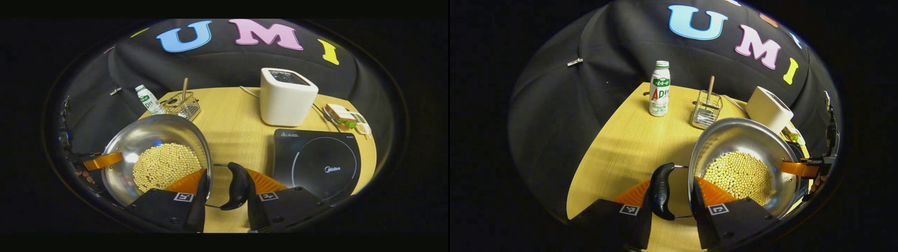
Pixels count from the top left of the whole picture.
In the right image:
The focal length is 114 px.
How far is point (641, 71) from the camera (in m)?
0.56
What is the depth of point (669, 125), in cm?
35.7
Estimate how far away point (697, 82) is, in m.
0.66
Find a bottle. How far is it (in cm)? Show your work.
Position in the image: (659, 89)
Edge pixels: (649, 88), (669, 89)
Span in the image = √((669 − 649)² + (89 − 88)²) = 20 px
Actual span ≈ 5.5 cm
Distance from the camera = focal length × actual span ÷ span in the image = 114 × 5.5 ÷ 20 = 31.4 cm
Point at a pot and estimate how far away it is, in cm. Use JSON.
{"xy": [742, 139], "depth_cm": 22.2}
